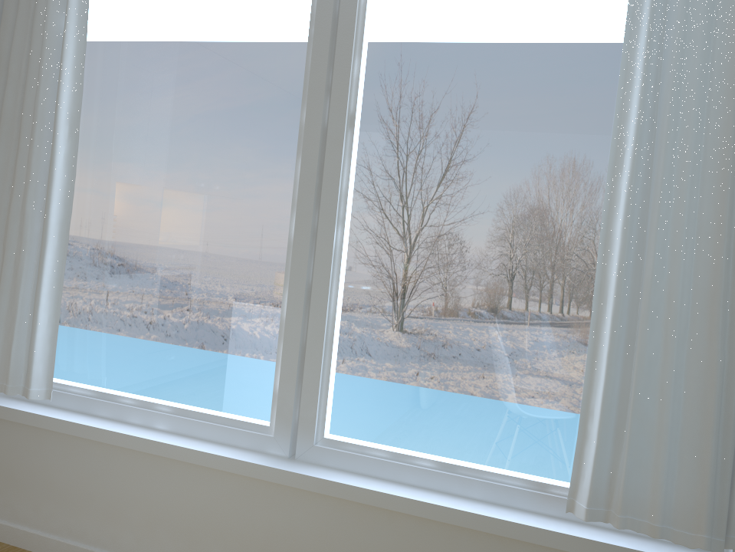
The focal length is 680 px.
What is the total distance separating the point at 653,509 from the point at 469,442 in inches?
22.9

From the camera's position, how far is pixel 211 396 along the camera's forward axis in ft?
8.34

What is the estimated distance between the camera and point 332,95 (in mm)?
2328

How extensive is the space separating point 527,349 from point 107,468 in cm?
161

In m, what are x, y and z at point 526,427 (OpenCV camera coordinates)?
(0.51, 0.48, 2.19)

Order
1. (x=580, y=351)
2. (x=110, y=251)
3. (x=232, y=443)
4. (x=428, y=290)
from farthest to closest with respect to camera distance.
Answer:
(x=110, y=251) > (x=232, y=443) > (x=428, y=290) > (x=580, y=351)

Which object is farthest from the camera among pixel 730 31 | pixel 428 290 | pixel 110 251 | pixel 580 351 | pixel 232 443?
pixel 110 251

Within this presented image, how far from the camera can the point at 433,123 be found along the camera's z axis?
225 centimetres

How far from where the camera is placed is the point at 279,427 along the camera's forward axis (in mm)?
2423

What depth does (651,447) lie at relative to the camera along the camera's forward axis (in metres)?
1.89

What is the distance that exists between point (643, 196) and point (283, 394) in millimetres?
1349

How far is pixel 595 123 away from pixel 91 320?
2.02 meters

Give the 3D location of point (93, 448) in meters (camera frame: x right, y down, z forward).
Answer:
(-1.04, 0.65, 2.60)

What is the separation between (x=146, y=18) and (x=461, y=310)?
5.45ft

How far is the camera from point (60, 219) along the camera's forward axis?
101 inches

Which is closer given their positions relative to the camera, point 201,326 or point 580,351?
point 580,351

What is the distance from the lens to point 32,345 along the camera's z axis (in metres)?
2.55

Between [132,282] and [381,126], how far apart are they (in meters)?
1.15

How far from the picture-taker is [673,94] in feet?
6.09

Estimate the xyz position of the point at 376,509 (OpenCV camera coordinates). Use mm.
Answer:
(29, 756, 2256)

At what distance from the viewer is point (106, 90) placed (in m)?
2.66

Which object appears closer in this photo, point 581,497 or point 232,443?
point 581,497

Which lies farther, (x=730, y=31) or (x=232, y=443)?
(x=232, y=443)
